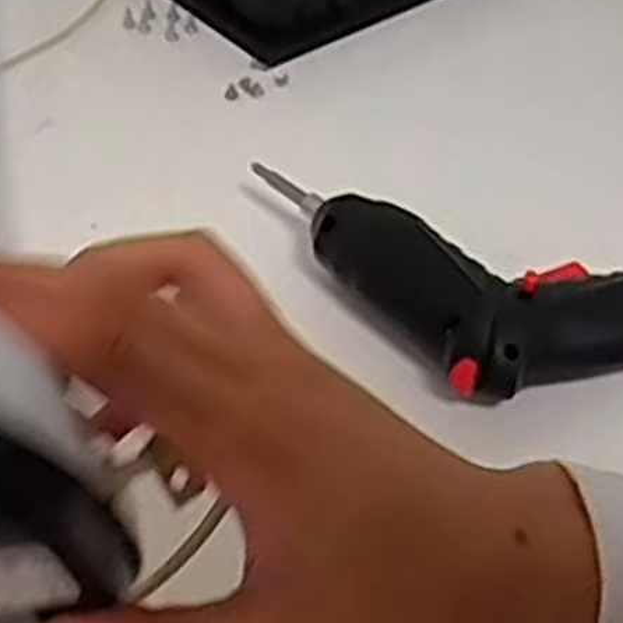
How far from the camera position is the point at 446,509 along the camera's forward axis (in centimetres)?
25.4

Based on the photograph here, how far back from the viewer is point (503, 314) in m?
0.416

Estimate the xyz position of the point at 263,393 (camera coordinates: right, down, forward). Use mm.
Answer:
(-11, 18, 246)

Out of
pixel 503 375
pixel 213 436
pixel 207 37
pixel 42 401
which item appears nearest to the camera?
pixel 42 401

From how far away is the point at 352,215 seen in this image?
1.484 feet

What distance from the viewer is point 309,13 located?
602mm

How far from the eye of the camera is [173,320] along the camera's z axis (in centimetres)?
24.5

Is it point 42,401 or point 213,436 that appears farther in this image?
point 213,436

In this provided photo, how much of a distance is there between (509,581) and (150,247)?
0.117m

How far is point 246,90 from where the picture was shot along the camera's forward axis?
58.1 centimetres

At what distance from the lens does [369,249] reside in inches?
17.43

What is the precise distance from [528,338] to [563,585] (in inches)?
6.35

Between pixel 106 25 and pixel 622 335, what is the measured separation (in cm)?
36.7

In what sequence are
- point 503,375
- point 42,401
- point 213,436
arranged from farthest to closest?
point 503,375 > point 213,436 > point 42,401

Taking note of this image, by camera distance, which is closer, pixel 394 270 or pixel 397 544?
pixel 397 544

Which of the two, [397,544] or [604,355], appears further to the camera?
[604,355]

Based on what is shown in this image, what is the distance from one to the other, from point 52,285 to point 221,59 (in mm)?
392

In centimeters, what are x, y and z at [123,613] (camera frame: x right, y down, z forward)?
(-4.3, 6.9, 25.5)

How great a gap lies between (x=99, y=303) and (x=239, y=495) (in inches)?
2.05

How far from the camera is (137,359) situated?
23.3 centimetres

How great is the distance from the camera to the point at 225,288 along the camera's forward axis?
270 mm

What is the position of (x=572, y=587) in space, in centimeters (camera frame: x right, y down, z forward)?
(6.3, 6.6, 26.2)
